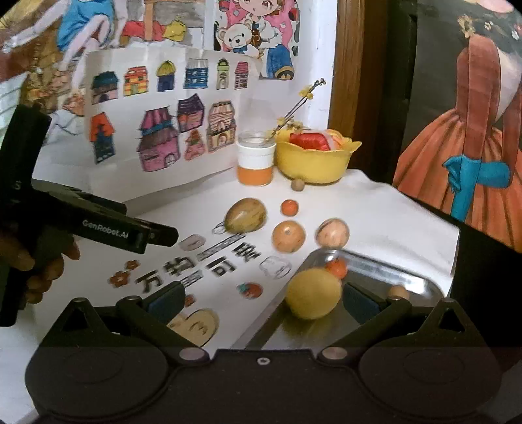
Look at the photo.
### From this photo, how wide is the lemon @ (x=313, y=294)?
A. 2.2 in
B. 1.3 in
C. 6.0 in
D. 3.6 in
A.

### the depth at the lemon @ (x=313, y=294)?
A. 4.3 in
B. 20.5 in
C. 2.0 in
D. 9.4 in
D.

